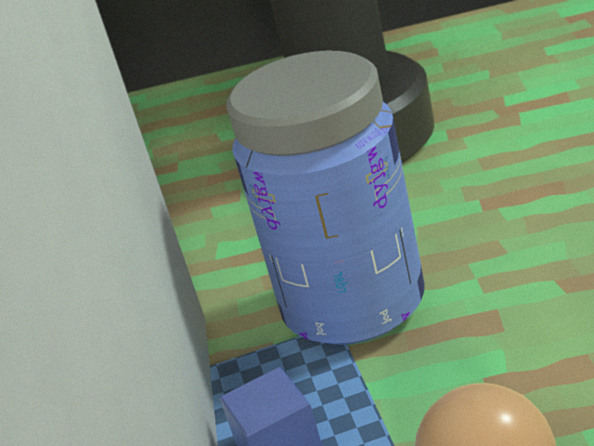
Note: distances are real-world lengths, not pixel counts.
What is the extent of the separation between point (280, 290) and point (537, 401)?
0.345ft

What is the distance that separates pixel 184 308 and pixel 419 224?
0.133 meters

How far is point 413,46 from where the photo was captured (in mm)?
621

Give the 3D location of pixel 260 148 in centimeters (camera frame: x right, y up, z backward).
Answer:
(-1.3, 2.6, -35.0)

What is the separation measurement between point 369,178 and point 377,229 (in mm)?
21

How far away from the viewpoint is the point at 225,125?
58.7 cm

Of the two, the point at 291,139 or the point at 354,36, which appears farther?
the point at 354,36

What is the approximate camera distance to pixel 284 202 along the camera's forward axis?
1.167ft

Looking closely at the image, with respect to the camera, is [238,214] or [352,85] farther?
[238,214]

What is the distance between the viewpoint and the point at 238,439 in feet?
1.145

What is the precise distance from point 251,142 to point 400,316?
93mm

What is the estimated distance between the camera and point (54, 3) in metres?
0.274

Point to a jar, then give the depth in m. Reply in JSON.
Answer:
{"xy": [328, 195], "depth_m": 0.351}

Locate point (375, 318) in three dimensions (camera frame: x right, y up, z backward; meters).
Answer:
(0.030, -0.036, -0.382)

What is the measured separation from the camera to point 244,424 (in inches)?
13.20

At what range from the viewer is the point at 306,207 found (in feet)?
1.162

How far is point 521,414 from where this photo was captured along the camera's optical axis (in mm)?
291

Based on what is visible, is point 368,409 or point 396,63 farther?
point 396,63
